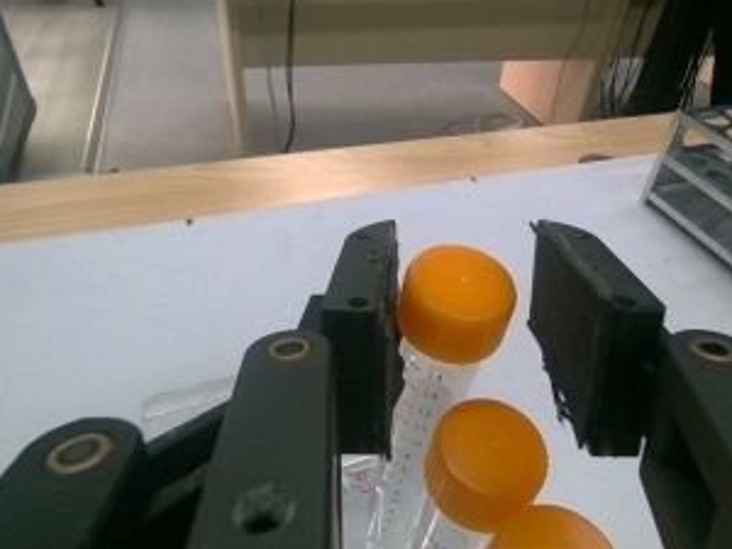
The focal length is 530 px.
Query: Not the pixel distance, the real one: how far is the orange-capped tube located at (547, 528) from the orange cap located at (457, 301)?
Result: My estimate is 3.9 centimeters.
Query: Does the orange cap located at (457, 301) measure wider than 5 centimeters across? Reply YES or NO.
Result: NO.
Query: From the camera, how far is the orange-capped tube located at (547, 528)?
Result: About 8.2 centimeters.
